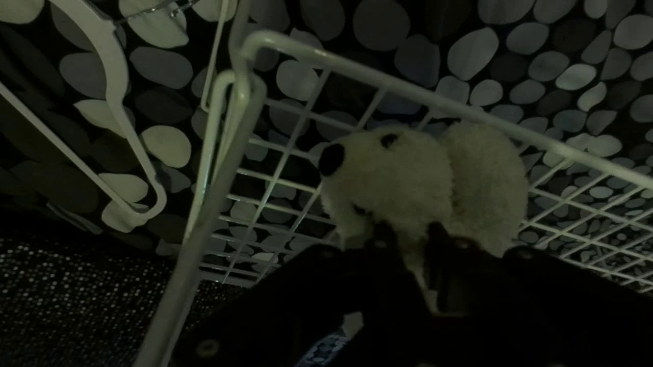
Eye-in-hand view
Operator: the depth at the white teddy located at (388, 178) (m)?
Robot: 0.155 m
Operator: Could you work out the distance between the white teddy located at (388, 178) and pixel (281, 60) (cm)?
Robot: 23.1 cm
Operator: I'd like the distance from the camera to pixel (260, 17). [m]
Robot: 0.313 m
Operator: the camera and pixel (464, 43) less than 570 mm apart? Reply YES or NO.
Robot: YES
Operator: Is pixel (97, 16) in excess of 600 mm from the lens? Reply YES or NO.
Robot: NO
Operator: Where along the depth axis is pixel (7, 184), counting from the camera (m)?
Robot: 0.458 m
